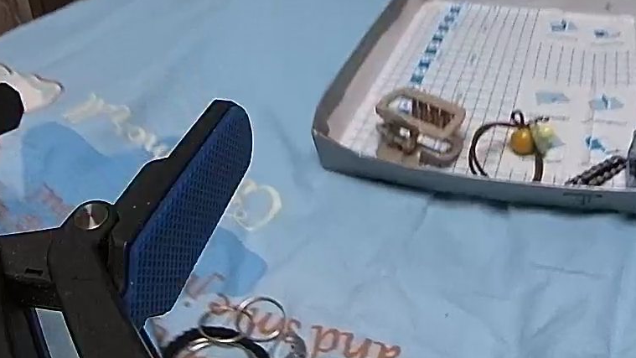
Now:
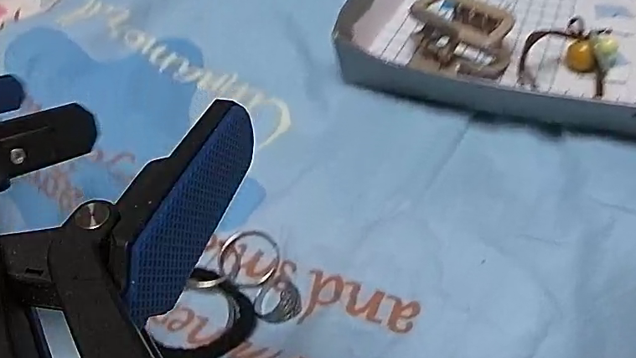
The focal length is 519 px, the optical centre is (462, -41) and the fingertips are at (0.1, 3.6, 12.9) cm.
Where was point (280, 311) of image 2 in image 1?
out of view
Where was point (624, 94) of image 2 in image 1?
[560, 172]
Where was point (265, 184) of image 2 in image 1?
[266, 258]
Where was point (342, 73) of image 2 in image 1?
[320, 161]
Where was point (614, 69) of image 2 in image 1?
[551, 150]
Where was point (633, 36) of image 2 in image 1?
[569, 119]
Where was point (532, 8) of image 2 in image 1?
[481, 97]
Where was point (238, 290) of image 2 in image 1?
[254, 344]
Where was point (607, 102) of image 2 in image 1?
[542, 183]
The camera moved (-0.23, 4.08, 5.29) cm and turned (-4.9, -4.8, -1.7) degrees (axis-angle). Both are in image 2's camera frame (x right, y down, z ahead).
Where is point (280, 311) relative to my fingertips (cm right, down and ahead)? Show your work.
Same point in image 1: out of view, so can't triangulate
Depth by eye: about 15.3 cm
Right of the camera: about -6.9 cm
Down from the camera: about 13.3 cm
From the fingertips = (right, down, depth) - fingertips = (-6.9, 13.3, 15.3) - (0.1, 3.6, 12.9) = (-7.0, 9.7, 2.4) cm
Between the fingers? no
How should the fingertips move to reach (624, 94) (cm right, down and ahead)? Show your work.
Same point in image 1: (560, 172)
Lens distortion: too large to triangulate
Depth by eye: about 27.4 cm
Right of the camera: about 9.1 cm
Down from the camera: about 7.6 cm
From the fingertips = (right, down, depth) - fingertips = (9.1, 7.6, 27.4) - (0.1, 3.6, 12.9) = (9.0, 4.0, 14.5) cm
Between the fingers? no
